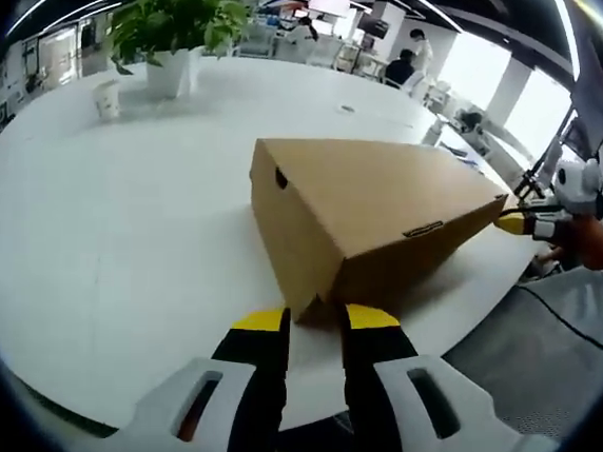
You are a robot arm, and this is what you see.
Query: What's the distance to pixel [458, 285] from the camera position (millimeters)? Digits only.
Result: 258
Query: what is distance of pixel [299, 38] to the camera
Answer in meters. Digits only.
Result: 2.091
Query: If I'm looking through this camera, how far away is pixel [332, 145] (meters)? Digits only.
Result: 0.195
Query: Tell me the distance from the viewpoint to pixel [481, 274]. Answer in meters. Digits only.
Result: 0.281
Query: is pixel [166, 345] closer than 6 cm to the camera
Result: No.
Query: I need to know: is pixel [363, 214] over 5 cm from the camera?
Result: Yes.
